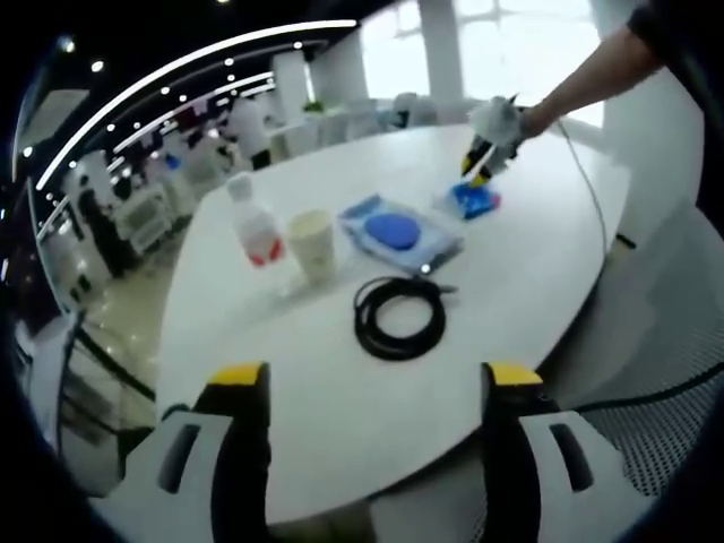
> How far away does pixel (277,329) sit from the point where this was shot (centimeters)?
~28.3 centimeters
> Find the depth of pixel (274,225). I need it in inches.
~11.0 inches
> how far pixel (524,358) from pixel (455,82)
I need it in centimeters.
~329.9 centimeters
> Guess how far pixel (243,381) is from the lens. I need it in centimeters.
~8.1 centimeters
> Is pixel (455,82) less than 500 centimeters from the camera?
yes
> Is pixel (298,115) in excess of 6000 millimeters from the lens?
no
